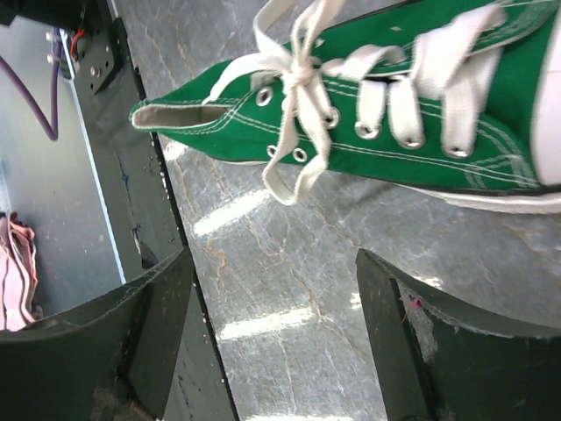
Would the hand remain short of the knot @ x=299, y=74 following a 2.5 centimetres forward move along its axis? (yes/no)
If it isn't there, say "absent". Yes.
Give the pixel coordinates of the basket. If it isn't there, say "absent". absent
